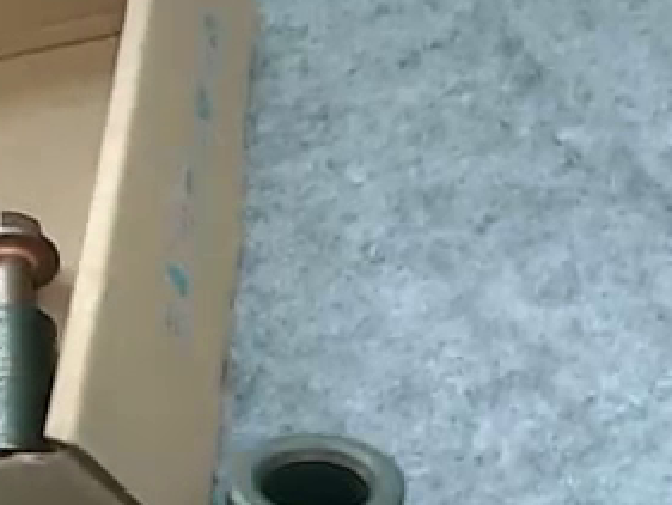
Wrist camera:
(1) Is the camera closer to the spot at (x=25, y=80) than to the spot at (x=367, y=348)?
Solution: no
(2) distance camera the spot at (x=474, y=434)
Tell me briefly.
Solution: About 188 millimetres from the camera.
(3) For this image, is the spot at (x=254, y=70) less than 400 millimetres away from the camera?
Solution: yes
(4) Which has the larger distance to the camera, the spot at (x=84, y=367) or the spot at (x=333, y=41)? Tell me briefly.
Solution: It would be the spot at (x=333, y=41).
